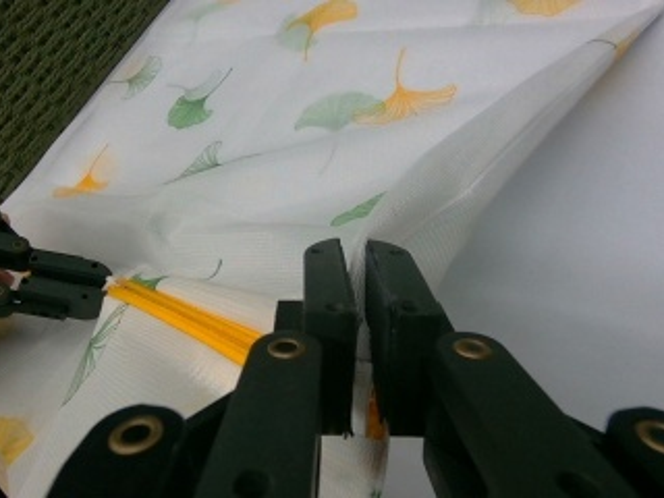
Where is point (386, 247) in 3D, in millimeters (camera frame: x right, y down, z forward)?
(13, 0, 110)

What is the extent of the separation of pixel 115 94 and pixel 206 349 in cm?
30.9

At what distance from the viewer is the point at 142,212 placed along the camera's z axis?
272 millimetres

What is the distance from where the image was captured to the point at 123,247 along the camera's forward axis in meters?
0.27

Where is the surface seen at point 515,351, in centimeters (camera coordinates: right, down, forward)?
(6.6, 3.7, 16.4)

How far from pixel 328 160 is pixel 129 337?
0.14m

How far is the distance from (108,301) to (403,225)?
167 millimetres

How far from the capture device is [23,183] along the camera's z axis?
37.4 cm

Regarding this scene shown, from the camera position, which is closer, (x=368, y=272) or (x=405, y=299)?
(x=405, y=299)

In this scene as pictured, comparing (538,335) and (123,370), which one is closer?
(538,335)

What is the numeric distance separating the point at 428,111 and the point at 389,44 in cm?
7.1

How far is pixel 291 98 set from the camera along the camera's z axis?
29.0 centimetres

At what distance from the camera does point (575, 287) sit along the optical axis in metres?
0.17

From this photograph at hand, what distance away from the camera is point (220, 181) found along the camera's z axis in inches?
10.67

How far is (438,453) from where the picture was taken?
73mm

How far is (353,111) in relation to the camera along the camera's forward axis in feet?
0.86

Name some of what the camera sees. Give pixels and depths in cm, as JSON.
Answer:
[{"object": "orange zipper", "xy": [177, 312], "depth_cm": 19.9}]

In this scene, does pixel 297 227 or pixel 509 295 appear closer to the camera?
pixel 509 295
